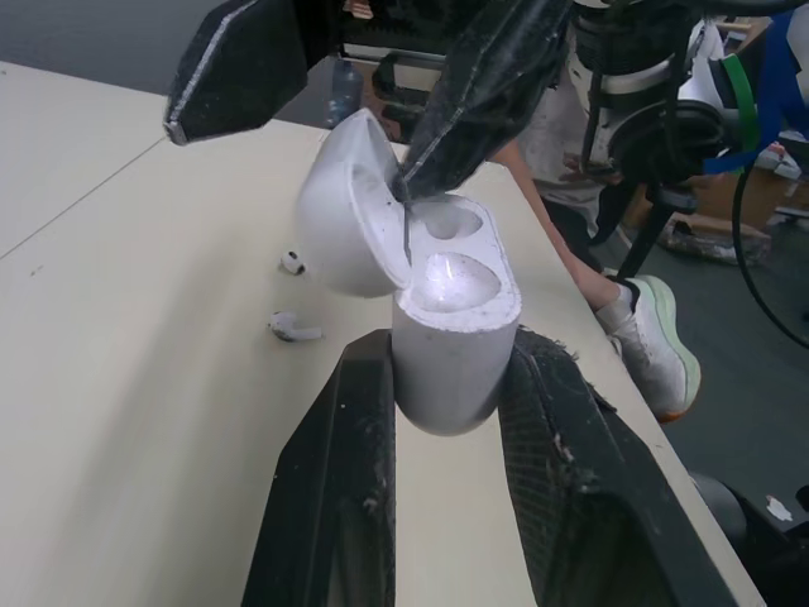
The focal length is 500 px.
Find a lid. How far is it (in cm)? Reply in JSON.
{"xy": [349, 218], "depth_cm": 7.0}
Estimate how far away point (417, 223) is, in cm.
8.9
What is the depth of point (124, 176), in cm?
41.8
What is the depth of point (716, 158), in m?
0.284
